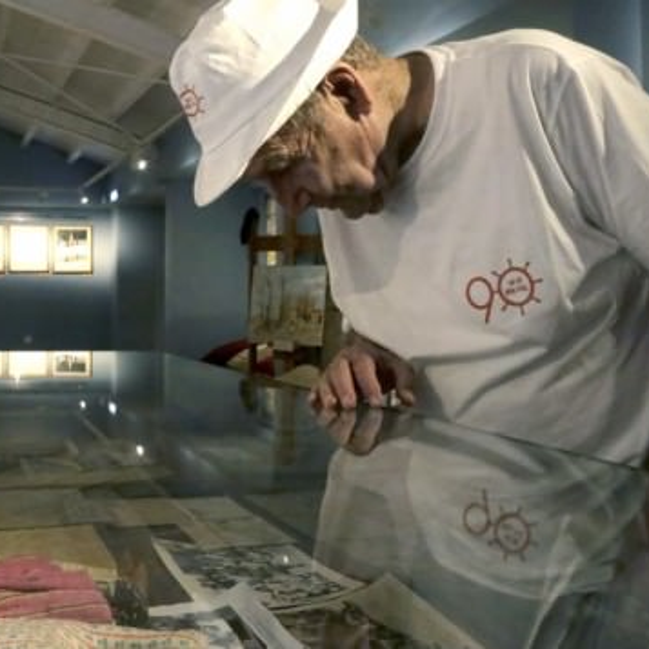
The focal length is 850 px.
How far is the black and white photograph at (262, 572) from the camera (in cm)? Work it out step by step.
Opposite edges: (172, 575), (362, 584)
True span ≈ 13.0 cm
Span in the image = √((362 - 172)² + (584 - 575)²) = 190 px
Depth = focal length · true span / span in the image = 850 · 13.0 / 190 = 58.2 cm
